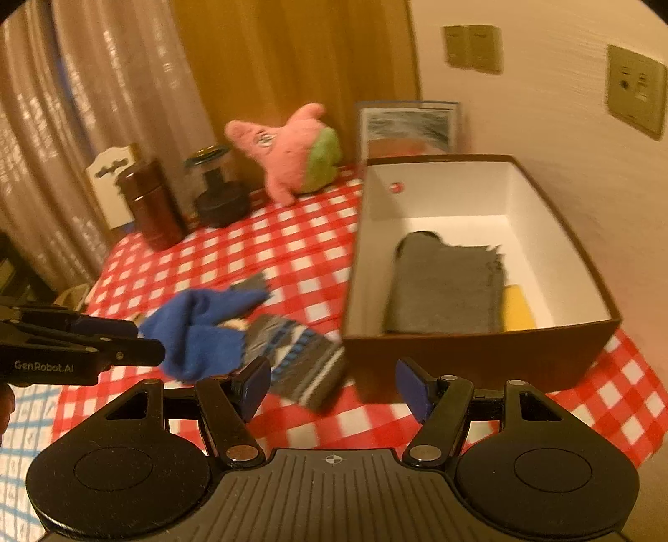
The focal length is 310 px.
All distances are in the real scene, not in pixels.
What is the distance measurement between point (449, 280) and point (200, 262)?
0.440 metres

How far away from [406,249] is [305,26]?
538 millimetres

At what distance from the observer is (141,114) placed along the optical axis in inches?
43.77

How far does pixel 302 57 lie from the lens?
1.763ft

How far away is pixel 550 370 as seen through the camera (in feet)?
0.751

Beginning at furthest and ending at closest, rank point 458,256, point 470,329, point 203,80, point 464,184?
point 203,80 → point 464,184 → point 458,256 → point 470,329

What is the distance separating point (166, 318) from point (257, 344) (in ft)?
0.465

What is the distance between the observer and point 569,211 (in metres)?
0.346

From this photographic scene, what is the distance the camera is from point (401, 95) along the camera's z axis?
64.2cm

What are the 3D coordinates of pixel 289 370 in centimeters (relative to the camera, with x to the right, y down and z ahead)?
(-4.7, 8.8, 32.7)

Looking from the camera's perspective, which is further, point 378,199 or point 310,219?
point 310,219

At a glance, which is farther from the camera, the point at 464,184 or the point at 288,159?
the point at 288,159

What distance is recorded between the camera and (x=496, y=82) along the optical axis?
386 millimetres

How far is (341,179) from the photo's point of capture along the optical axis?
26.81 inches

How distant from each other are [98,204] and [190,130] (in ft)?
2.138

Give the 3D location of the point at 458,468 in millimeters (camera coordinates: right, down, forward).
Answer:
(25, 36, 51)

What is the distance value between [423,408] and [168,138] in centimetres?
165.1

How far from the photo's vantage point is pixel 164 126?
122.3 centimetres

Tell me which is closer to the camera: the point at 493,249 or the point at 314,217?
the point at 493,249

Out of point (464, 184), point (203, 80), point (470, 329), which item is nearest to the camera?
point (470, 329)

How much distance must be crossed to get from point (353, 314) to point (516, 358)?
0.470 feet

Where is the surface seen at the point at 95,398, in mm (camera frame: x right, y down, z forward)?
(-362, 168, 352)

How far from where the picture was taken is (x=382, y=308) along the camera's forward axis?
358mm
